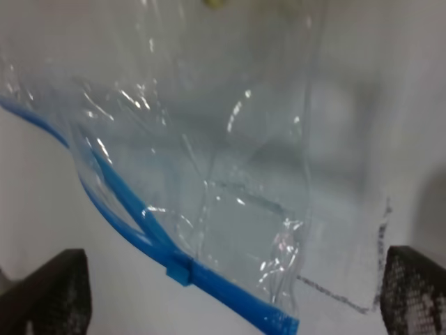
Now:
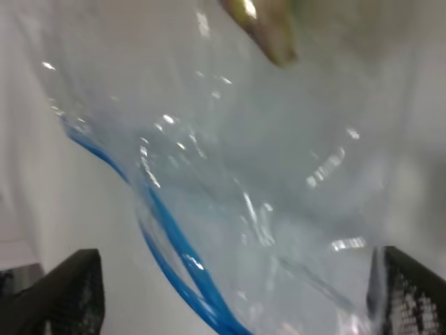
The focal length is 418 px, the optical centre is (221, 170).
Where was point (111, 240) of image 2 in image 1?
[59, 210]
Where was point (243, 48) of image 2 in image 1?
out of view
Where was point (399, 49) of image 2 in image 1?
out of view
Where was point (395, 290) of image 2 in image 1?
on the gripper
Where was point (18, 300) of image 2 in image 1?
on the gripper
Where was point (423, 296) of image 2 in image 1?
on the gripper
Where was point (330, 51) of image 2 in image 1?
out of view
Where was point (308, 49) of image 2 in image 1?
out of view
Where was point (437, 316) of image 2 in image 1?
on the gripper
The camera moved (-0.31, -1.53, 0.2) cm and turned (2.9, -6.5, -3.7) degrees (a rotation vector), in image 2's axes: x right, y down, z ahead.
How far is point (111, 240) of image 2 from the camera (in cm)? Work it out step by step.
In image 1: (59, 210)
Lens distortion: small
Corrected for the turn = (59, 210) rotated by (-2.9, 6.5, 3.7) degrees = (108, 221)
Shift in y = 221 - 240 = -19 px
Pixels from centre = 221 - 170 = 51 px
Depth = (focal length * move down - pixels from centre * move ahead) / shift = (418 * (-1.53) - 51 * 0.2) / (-19) = (-639.54 - 10.2) / (-19) = -649.74 / (-19) = 34.2 cm
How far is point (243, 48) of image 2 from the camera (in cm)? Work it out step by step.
In image 1: out of view, so can't triangulate
Depth ≈ 19.3 cm
